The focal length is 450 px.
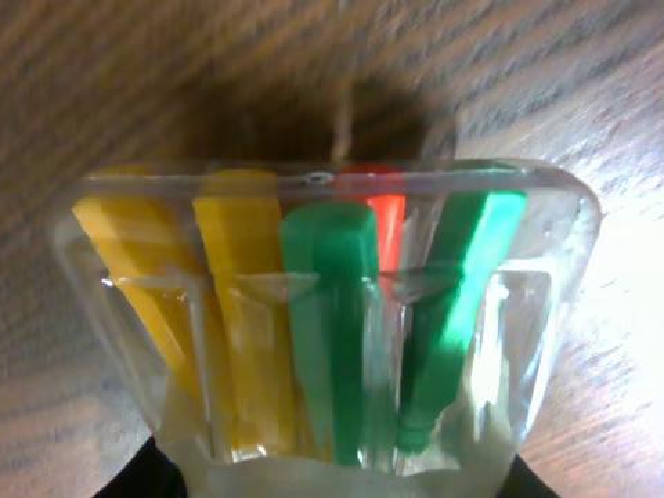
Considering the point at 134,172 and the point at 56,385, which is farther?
the point at 56,385

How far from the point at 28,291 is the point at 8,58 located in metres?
0.048

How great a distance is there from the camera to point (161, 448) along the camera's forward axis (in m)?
0.066

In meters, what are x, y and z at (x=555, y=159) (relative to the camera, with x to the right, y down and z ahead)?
(0.041, -0.016, 0.083)

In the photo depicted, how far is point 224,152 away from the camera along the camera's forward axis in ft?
0.269

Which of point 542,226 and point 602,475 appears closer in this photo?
point 542,226

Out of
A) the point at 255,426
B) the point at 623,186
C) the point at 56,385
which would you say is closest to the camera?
the point at 255,426

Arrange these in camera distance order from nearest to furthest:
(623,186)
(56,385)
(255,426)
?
(255,426), (623,186), (56,385)

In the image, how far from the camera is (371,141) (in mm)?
82

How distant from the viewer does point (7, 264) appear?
0.092 m

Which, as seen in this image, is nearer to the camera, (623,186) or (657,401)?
(623,186)

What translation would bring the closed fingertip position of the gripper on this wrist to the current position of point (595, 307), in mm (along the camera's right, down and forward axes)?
(60, -22, 2)

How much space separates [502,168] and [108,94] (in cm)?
7.1

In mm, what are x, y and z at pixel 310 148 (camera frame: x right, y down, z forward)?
(-4, -18, 82)

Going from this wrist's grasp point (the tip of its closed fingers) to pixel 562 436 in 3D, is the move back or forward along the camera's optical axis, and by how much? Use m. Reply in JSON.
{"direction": "forward", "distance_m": 0.019}

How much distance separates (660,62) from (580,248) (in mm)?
34

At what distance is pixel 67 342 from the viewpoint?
101mm

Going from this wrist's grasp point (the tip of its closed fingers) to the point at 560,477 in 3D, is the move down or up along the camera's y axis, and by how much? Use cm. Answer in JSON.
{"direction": "down", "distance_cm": 2.6}

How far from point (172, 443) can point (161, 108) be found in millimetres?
56

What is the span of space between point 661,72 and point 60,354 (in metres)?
0.134

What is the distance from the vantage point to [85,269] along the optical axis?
0.091m

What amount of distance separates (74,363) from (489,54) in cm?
10.9

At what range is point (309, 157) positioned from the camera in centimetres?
8.2

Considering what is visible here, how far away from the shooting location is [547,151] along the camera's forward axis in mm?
83

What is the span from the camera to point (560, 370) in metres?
0.104

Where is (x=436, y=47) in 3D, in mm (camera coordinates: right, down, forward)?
(17, -34, 75)

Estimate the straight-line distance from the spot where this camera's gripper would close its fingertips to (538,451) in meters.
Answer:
0.063
